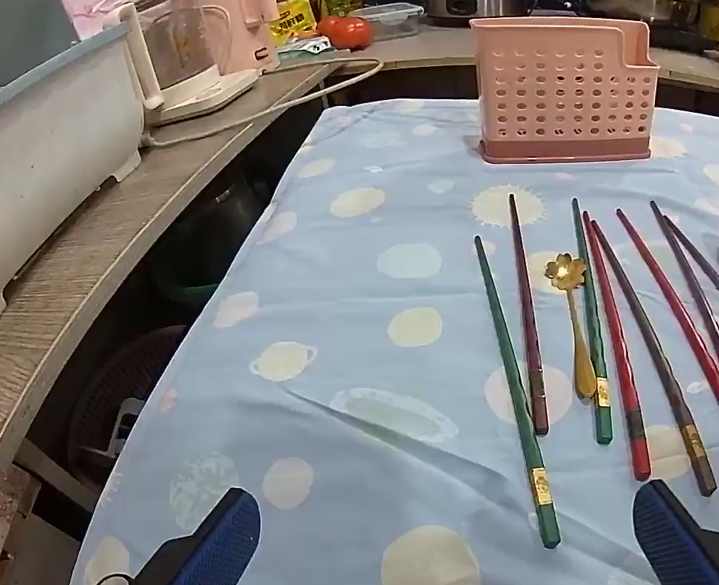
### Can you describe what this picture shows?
Chopsticks in several colours and a small spoon lie on a cloth-covered table in front of a basket with holes, with kitchen counters around it.

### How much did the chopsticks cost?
The photo can't show that.

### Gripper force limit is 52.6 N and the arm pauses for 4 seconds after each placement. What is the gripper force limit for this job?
The gripper force limit is 52.6 N.

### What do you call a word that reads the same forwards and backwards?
A palindrome.

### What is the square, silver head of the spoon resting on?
The spoon's head is flower-shaped and gold, not square and silver; it rests on the cloth.

### Distance from camera: which is greater, the pink perforated utensil holder @ <564, 89> or the point @ <179, 53>?
the point @ <179, 53>

